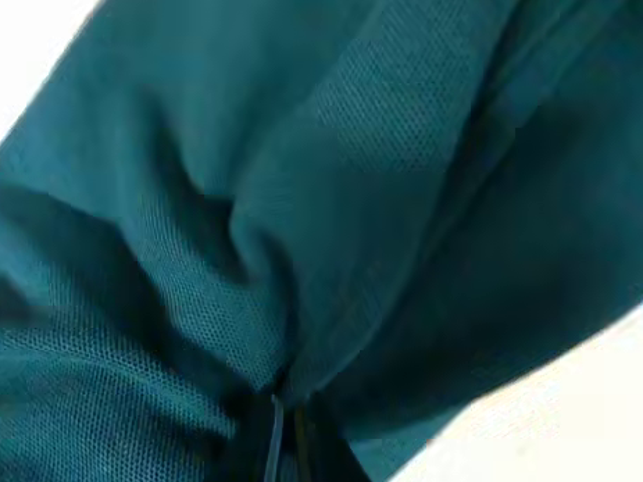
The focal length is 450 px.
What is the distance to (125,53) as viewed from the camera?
11.3cm

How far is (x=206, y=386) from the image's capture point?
0.104 meters

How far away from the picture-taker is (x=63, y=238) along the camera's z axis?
11.0cm

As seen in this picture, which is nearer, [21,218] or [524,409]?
[21,218]

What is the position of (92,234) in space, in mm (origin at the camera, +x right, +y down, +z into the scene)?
(-59, -2, 112)

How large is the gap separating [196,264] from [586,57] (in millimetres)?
113

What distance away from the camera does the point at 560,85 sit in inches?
4.84

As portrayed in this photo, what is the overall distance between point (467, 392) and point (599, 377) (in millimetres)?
54

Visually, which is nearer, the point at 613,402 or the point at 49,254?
the point at 49,254

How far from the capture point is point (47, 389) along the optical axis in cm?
10.1

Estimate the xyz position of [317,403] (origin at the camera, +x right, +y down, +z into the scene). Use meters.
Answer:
(-0.001, 0.029, 0.081)

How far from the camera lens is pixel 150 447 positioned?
97mm

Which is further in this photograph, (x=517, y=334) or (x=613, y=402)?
(x=613, y=402)

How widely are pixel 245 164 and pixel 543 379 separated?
12.2 cm

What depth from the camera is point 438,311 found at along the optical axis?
0.413 feet

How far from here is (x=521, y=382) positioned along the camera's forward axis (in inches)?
6.10

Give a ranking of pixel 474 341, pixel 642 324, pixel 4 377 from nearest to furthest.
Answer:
1. pixel 4 377
2. pixel 474 341
3. pixel 642 324

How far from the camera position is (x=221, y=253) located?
0.108 m

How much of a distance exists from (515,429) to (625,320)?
0.051 m

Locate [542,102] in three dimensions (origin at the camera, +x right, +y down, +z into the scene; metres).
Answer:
(0.059, -0.037, 0.124)

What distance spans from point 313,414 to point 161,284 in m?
0.052

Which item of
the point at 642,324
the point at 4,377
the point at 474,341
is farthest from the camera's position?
the point at 642,324

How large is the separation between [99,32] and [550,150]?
122mm
